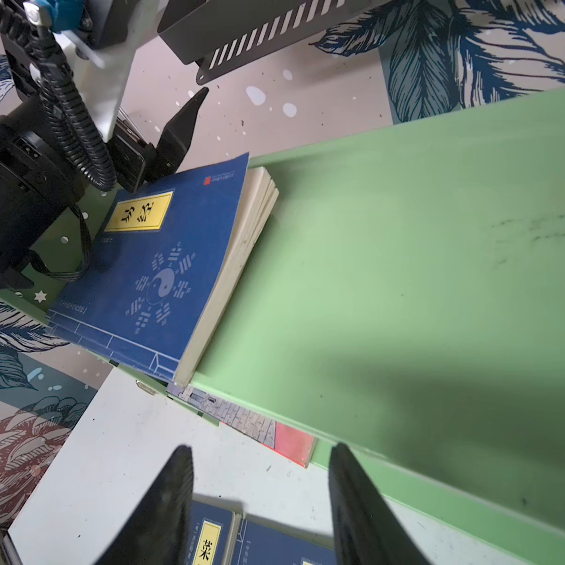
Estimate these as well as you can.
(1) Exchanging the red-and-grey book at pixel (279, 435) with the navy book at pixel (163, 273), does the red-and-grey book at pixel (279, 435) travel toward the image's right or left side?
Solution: left
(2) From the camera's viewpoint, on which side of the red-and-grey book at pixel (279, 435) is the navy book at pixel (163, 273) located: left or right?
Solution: left
